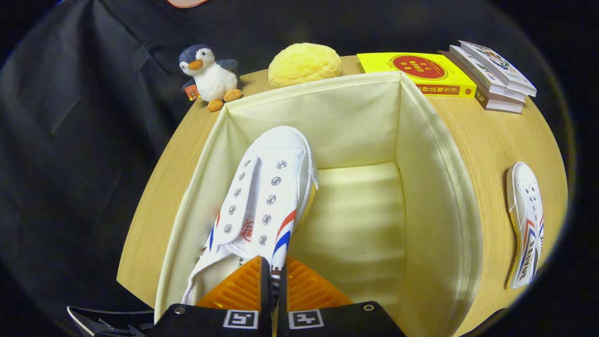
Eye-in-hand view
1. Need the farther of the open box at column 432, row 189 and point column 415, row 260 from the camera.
Point column 415, row 260 lies farther out.
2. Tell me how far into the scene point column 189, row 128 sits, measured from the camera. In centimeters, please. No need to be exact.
It's about 54 cm away.
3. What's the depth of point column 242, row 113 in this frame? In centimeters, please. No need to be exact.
About 21 cm from the camera.
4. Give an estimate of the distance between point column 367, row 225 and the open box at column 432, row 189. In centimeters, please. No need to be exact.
Roughly 12 cm in a straight line.
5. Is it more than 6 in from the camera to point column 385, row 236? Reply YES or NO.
YES
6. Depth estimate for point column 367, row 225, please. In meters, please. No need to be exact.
The camera is 0.24 m from point column 367, row 225.
